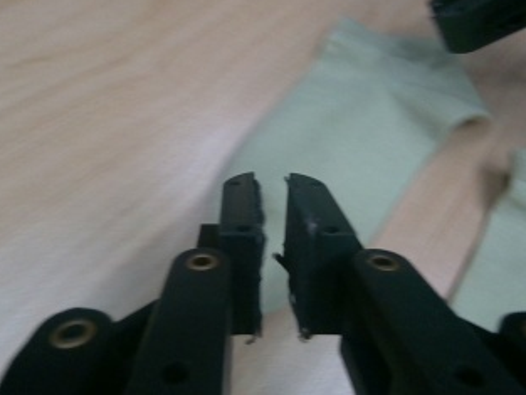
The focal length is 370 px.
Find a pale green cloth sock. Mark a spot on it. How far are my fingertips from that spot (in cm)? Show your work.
Where the fingertips would meet: pixel (268, 217), depth: about 11.4 cm
Pale green cloth sock: pixel (353, 130), depth: about 18.3 cm
Ahead = object depth - fingertip depth = 18.3 - 11.4 = 6.9 cm
Right of the fingertips: about 4.9 cm
Down from the fingertips: about -3.9 cm
Distance = sqrt(ahead^2 + right^2 + down^2) = sqrt(6.9^2 + 4.9^2 + (-3.9)^2) = 9.3 cm
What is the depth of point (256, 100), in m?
0.19
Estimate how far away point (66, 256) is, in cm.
13.9
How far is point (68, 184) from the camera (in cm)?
15.3
